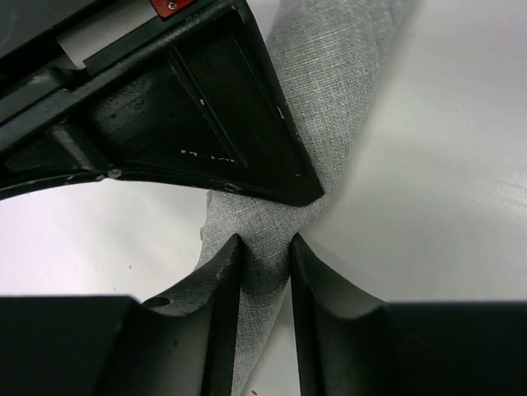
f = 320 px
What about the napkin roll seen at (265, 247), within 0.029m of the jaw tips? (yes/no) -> yes
